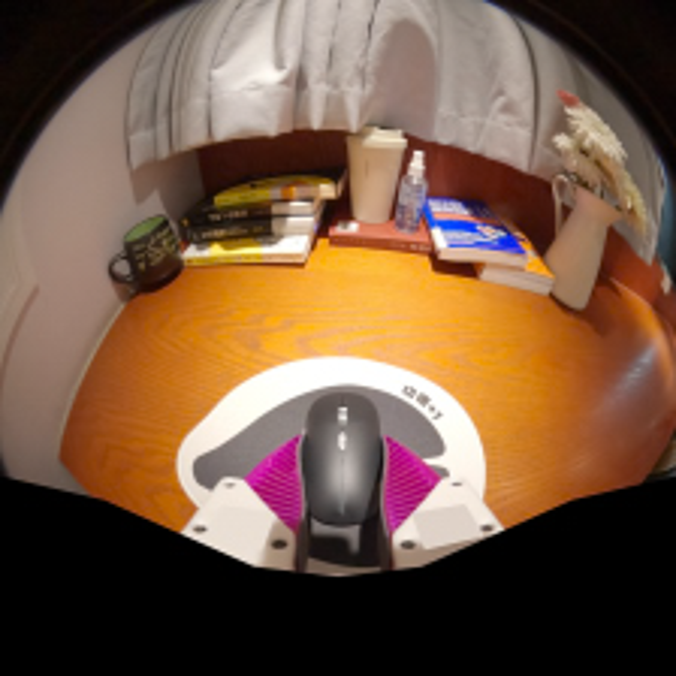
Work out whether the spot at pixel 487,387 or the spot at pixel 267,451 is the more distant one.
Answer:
the spot at pixel 487,387
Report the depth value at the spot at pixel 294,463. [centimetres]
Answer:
11.7 cm
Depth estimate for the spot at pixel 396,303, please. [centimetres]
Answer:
31.5 cm
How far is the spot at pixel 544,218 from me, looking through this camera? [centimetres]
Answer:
41.6 cm
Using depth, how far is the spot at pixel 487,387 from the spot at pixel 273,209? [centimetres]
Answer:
36.6 cm
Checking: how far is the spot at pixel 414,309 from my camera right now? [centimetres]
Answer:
30.9 cm
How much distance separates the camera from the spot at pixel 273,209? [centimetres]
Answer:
35.2 cm
